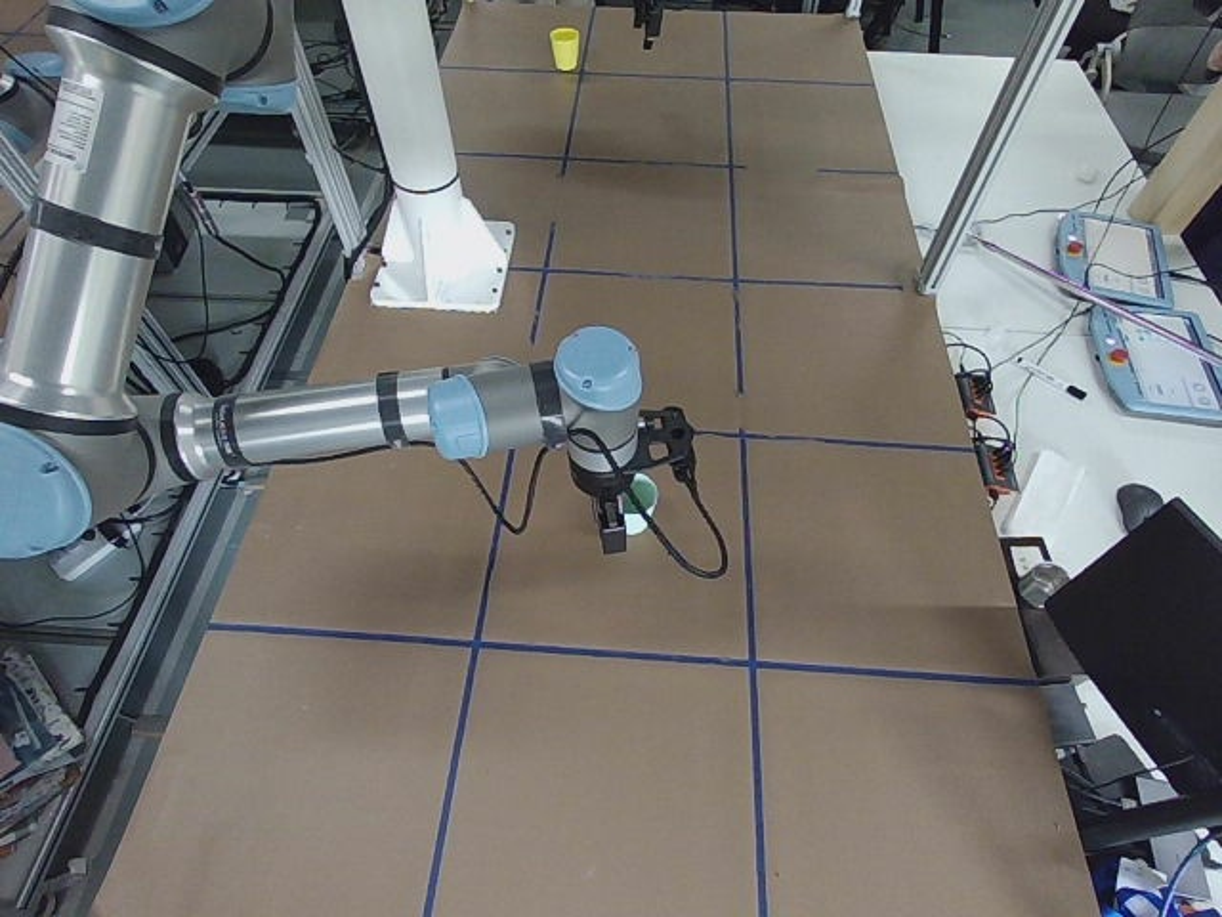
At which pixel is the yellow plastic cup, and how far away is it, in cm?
(564, 39), 189.4 cm
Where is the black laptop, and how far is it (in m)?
(1146, 618), 0.826 m
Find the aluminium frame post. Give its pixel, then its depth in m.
(1003, 142), 1.152 m
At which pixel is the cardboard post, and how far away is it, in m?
(1186, 174), 1.601 m
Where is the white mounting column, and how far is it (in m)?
(434, 249), 1.359 m
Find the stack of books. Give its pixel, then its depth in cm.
(41, 746), 151.3 cm
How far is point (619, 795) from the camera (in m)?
0.910
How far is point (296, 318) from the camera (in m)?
2.478
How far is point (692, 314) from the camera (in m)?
1.405
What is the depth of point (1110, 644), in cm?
89.6
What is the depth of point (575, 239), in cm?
153.9
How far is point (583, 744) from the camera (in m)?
0.945
